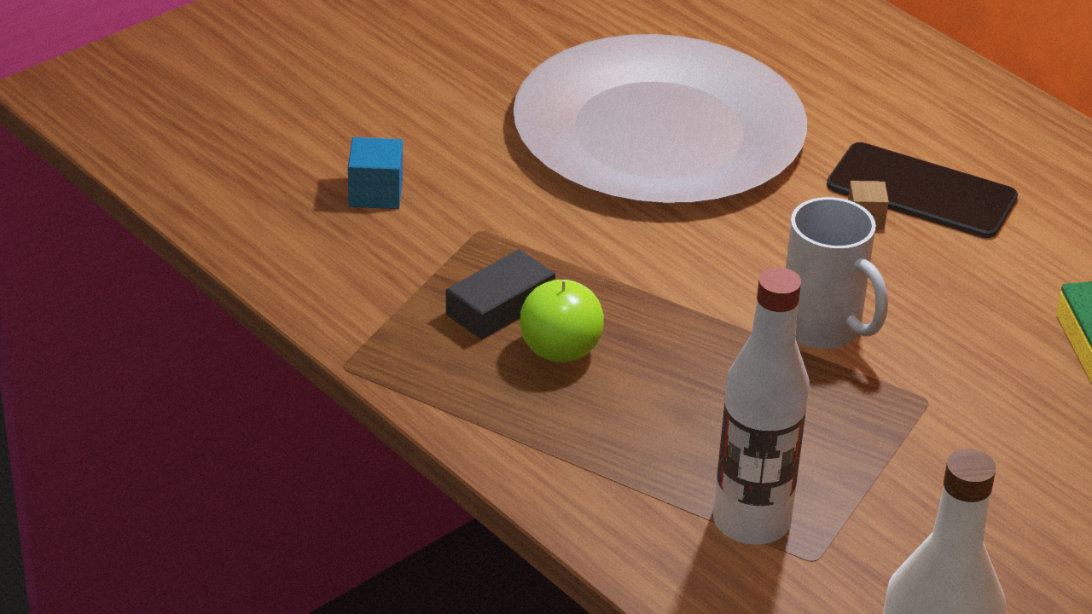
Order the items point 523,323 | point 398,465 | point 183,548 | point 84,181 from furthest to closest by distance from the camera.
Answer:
point 398,465, point 183,548, point 84,181, point 523,323

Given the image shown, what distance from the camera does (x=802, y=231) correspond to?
2.130 meters

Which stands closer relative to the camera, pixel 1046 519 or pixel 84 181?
pixel 1046 519

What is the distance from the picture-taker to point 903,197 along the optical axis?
2288mm

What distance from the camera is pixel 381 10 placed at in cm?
251.1

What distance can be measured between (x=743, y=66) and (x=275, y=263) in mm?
512

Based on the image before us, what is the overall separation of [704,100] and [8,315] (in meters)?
0.724

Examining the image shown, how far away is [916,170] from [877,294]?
11.02 inches

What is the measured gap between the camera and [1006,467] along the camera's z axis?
2.028 meters

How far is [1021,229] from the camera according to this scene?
89.41 inches

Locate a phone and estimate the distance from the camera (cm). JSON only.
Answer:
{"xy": [927, 189], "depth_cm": 229.9}

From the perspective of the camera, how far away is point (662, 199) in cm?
225.5

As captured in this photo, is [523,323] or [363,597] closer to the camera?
[523,323]

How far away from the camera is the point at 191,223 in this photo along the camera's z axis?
7.338ft

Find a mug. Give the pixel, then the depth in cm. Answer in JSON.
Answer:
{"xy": [834, 272], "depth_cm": 208.4}

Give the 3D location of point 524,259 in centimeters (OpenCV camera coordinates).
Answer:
(-1.8, -4.0, 216.4)

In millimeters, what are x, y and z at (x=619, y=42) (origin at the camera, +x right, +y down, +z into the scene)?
(70, -251, 2448)

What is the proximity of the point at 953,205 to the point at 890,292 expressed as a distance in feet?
0.443

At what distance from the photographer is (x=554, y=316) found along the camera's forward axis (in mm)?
2067
